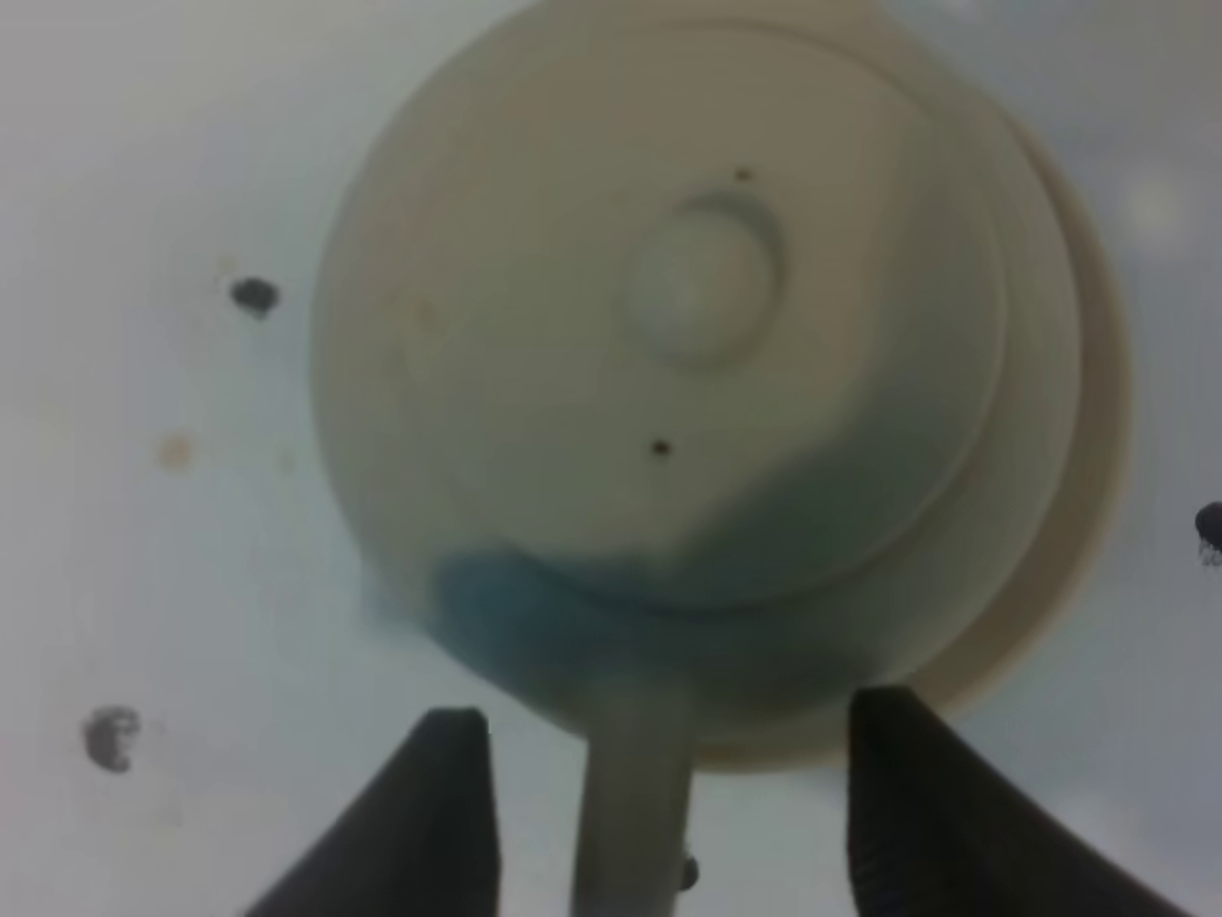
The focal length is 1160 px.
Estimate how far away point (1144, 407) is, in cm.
17.1
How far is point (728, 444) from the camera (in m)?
0.108
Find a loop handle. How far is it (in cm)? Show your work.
Location: (636, 791)
Endpoints: (585, 796), (686, 806)
Span in pixels = sqrt((686 - 585)^2 + (806 - 796)^2) = 101 px
Actual span: about 1.0 cm
Depth = focal length * actual span / span in pixels = 1160 * 1.0 / 101 = 11.5 cm
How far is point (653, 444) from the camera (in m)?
0.109
